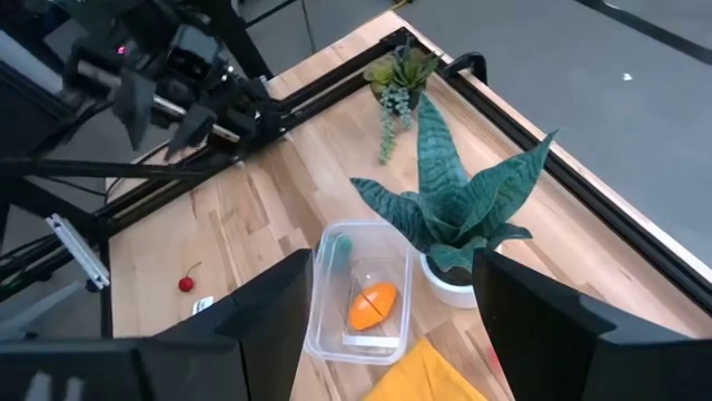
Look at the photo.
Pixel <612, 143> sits 145.2 cm from the camera.
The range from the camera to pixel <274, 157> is 70.1 cm.
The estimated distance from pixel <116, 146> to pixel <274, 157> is 233.8 cm.
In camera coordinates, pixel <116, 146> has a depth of 245.0 cm.
